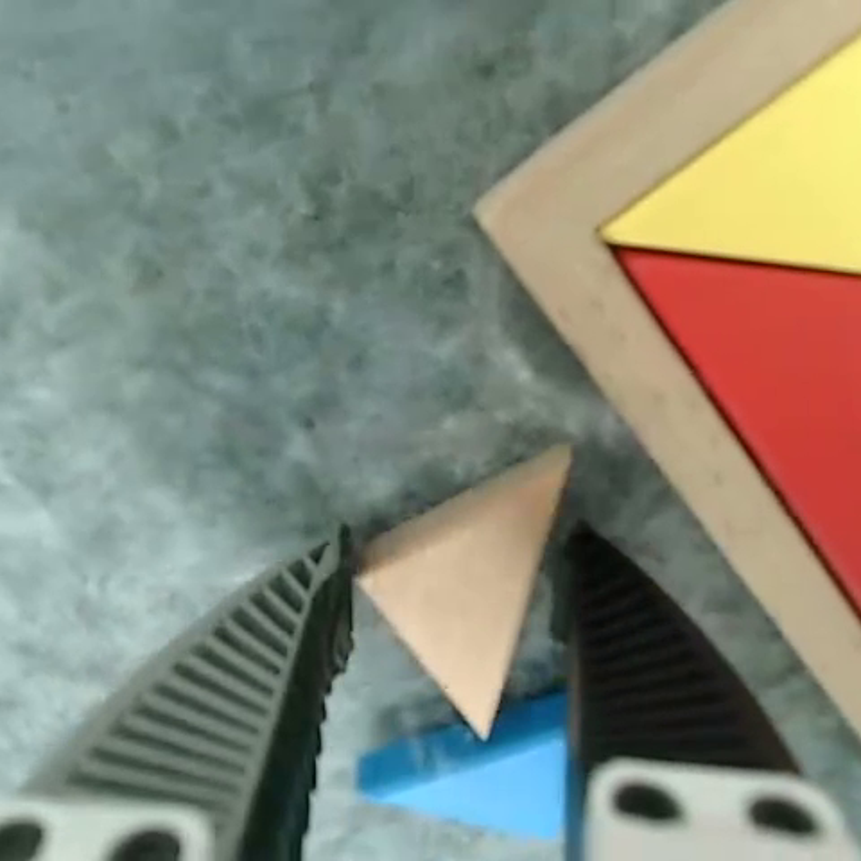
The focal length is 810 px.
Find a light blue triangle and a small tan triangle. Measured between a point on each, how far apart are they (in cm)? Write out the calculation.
Light blue triangle: at (490, 777), depth: about 11.7 cm
Small tan triangle: at (467, 592), depth: about 10.3 cm
Gap in the image plane: about 2.9 cm
Depth gap = 11.7 - 10.3 = 1.4 cm
Distance = sqrt(gap in the image plane^2 + depth gap^2) = sqrt(2.9^2 + 1.4^2) = 3.2 cm
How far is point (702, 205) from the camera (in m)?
0.082
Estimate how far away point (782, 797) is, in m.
0.072
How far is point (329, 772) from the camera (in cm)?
12.9
